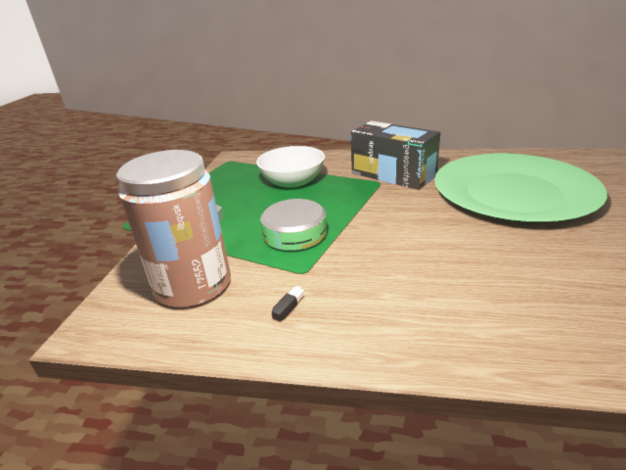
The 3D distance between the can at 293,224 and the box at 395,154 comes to 23.1 cm.
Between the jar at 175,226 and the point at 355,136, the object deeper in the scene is the point at 355,136.
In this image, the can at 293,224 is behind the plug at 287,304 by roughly 9.0 cm.
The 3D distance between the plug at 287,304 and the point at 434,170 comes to 37.8 cm.
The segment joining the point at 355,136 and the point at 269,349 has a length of 41.1 cm.
